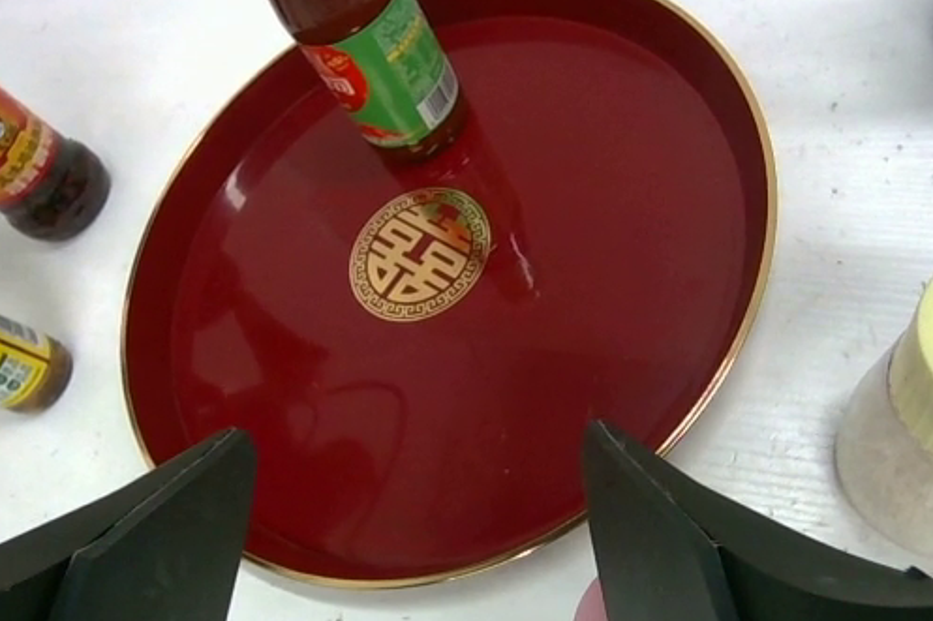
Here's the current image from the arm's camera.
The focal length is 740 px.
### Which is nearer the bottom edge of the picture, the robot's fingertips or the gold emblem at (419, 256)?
the robot's fingertips

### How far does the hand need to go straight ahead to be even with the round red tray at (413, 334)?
13.0 centimetres

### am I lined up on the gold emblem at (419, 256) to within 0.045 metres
no

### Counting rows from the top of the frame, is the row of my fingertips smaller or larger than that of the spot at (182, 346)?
larger

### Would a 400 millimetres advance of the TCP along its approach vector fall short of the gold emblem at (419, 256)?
no

